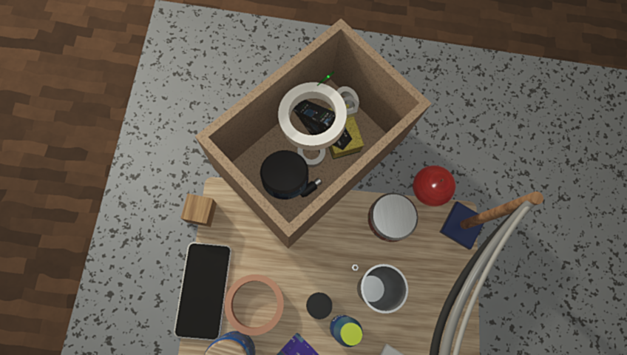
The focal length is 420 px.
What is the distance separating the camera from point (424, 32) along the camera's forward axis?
185.5 cm

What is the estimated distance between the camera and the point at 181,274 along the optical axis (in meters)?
0.72

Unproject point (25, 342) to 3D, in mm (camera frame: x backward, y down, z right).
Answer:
(-1438, 562, -983)

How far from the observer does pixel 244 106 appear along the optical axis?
628 mm

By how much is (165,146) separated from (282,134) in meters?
0.22

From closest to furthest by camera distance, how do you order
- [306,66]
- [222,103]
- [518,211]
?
[518,211] < [306,66] < [222,103]

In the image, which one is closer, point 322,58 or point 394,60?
point 322,58

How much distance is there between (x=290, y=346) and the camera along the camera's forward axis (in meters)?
0.70

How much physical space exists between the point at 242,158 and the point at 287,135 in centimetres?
15.3

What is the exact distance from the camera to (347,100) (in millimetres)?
732

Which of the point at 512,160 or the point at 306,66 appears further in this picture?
the point at 512,160

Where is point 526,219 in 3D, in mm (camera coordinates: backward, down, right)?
(-788, 78, 398)

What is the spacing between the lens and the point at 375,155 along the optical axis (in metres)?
0.62

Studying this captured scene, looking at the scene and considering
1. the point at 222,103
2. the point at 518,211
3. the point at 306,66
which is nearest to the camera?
the point at 518,211

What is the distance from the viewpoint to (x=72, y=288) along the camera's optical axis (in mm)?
1491

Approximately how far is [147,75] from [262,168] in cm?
30.7

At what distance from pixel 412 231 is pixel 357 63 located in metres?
0.30

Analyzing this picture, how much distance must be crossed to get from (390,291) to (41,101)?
1.62m

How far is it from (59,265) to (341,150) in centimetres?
127.2

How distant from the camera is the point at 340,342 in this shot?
63.2 cm

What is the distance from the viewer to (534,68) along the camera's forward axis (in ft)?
2.87

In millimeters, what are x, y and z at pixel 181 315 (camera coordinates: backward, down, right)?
(-699, 229, -219)
